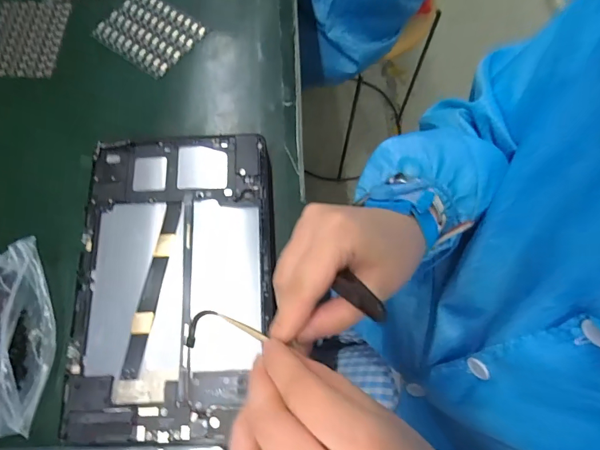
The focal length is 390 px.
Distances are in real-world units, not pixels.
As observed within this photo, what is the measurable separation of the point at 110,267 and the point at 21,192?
0.493ft

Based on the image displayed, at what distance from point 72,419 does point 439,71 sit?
1591 millimetres

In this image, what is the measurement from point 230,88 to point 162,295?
0.22 metres

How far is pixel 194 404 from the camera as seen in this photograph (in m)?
0.26

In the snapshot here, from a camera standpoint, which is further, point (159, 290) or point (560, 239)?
point (159, 290)

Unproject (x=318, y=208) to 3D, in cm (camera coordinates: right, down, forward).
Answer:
(1.0, -0.9, 21.8)

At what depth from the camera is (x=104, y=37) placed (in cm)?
41.0

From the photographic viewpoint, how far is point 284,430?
0.499 feet

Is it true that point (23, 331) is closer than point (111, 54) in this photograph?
Yes

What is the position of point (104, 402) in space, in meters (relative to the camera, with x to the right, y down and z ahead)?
(-0.138, 0.126, 0.260)

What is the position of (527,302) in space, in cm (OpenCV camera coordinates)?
(15.4, 5.3, 27.2)

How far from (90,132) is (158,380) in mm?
237

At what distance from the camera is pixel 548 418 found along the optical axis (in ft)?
0.82

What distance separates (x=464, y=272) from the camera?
332 millimetres

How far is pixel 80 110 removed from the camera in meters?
0.37

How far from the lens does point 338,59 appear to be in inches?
27.81

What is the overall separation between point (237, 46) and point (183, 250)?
23.6cm

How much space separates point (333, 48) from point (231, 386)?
0.61 m

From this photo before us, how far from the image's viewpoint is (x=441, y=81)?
4.986ft

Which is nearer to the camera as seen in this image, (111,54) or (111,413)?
(111,413)

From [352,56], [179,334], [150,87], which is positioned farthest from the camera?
[352,56]

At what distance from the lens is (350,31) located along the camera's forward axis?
0.69m

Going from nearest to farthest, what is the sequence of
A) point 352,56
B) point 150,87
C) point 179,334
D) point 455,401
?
point 179,334 → point 455,401 → point 150,87 → point 352,56
